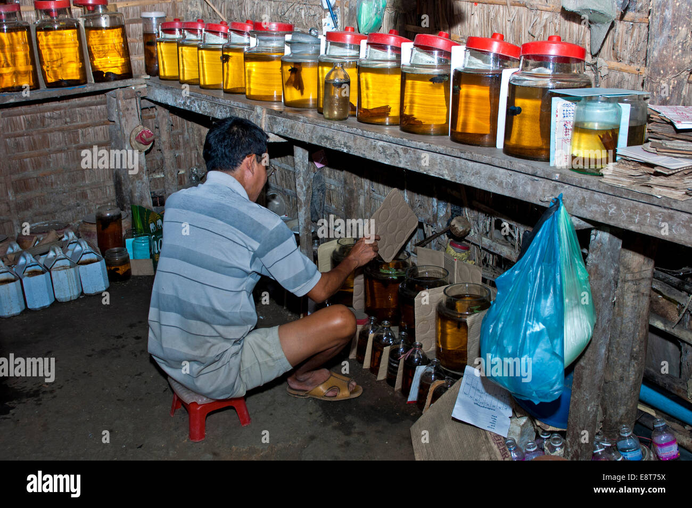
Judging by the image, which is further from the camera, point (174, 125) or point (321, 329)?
point (174, 125)

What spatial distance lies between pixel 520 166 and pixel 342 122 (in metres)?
1.13

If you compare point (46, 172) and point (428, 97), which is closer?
point (428, 97)

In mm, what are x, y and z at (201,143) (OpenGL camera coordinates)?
(-1417, 1085, -5777)

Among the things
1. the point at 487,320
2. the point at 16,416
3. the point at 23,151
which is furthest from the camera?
the point at 23,151

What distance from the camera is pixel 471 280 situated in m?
3.23

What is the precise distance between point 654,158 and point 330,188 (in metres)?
3.01

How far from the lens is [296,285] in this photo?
2.57 metres

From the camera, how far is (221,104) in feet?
12.3

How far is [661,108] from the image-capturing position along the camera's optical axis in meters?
2.03

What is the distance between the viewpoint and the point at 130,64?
5008 millimetres

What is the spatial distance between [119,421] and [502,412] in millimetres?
1887

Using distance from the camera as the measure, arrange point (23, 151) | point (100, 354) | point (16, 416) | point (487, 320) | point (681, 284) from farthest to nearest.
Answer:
point (23, 151) > point (100, 354) > point (16, 416) > point (681, 284) > point (487, 320)

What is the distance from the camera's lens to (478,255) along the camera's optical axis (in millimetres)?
3510

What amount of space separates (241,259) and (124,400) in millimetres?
1249

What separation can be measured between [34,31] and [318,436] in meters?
4.04

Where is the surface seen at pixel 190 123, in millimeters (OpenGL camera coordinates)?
(-1515, 1269, -5734)

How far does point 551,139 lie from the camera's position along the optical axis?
2008mm

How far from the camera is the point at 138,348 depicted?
3693mm

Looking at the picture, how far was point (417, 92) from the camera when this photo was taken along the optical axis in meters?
2.61

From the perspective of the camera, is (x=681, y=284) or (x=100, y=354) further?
(x=100, y=354)

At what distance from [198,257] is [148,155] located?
3.54 metres

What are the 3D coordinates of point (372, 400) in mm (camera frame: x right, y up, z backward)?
(141, -782, -3158)
